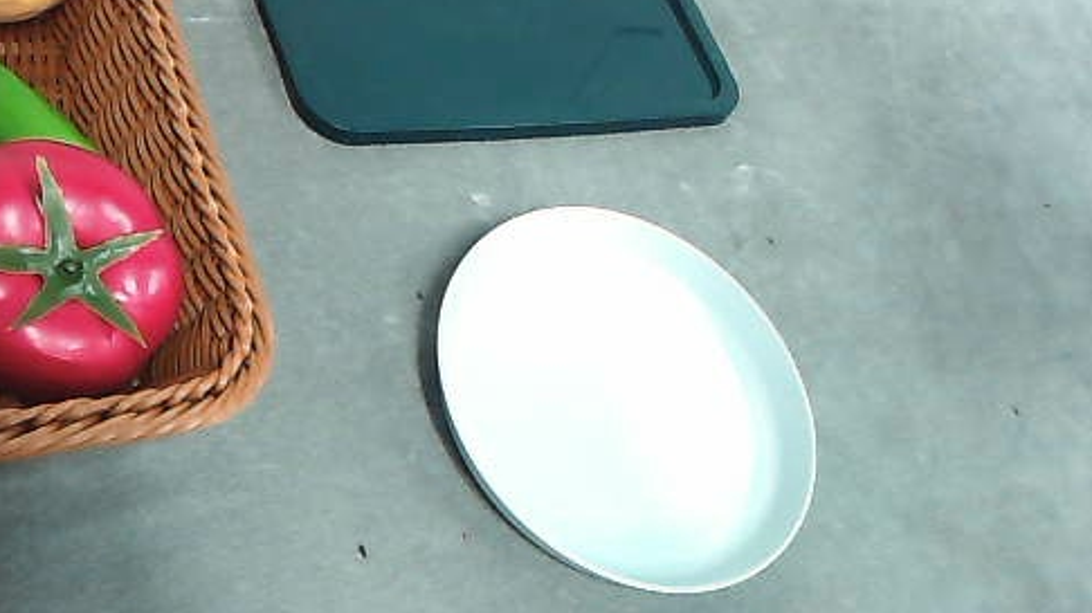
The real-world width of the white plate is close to 188 millimeters.
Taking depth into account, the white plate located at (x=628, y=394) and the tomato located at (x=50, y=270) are 258 millimeters apart.
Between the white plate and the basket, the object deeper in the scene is the white plate.
